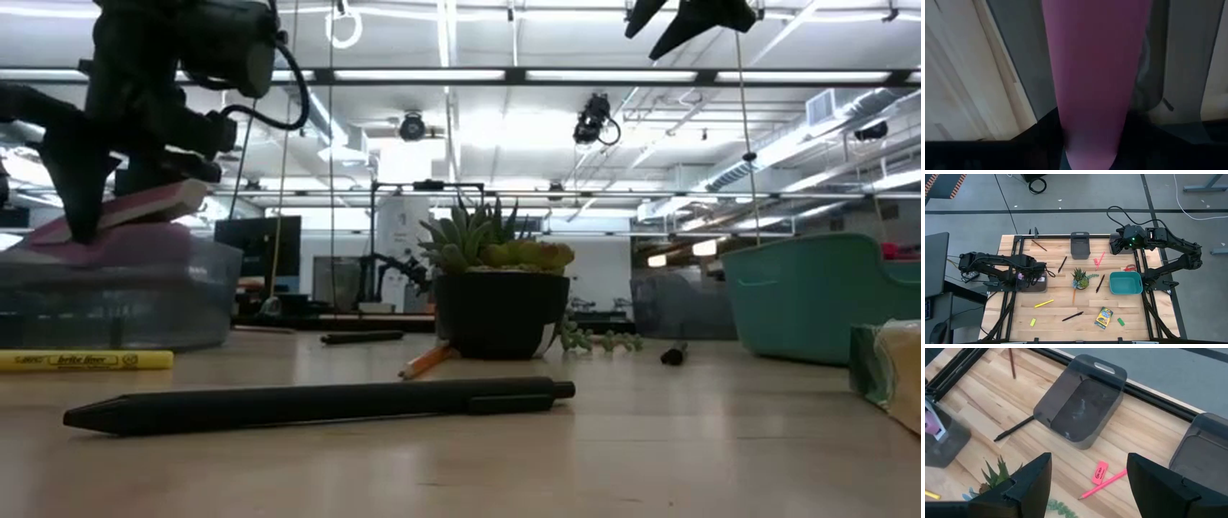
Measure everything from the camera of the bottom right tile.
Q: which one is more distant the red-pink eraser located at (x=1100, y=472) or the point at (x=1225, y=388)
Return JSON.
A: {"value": "point at (x=1225, y=388)"}
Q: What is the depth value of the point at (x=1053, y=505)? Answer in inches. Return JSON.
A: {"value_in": 16.5}
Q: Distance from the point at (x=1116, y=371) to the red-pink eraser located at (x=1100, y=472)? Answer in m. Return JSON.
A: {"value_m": 0.226}
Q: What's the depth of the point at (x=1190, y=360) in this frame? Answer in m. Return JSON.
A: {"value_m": 1.424}
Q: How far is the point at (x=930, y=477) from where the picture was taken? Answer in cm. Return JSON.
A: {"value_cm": 51.7}
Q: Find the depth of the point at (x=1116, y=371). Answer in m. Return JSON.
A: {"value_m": 0.439}
